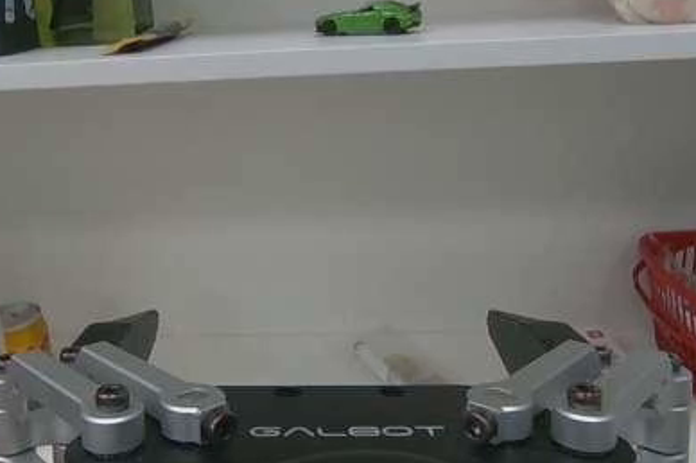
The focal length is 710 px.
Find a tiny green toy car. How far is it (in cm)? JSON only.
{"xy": [386, 17], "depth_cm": 52.3}
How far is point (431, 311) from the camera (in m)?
0.775
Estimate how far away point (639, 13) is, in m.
0.495
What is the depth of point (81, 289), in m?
0.801
